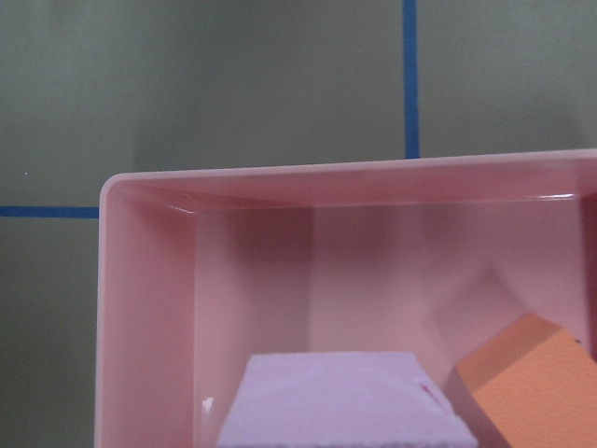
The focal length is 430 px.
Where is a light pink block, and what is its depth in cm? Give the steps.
Position in the image: (340, 399)
Endpoints: (235, 399), (447, 399)
Size in pixels = 447 - 235 = 212 px
True size ≈ 5.9 cm
Distance from the camera = focal length · true size / size in pixels = 430 · 5.9 / 212 = 12.0 cm
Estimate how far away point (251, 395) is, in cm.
12.2
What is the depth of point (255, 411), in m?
0.11
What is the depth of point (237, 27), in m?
0.36
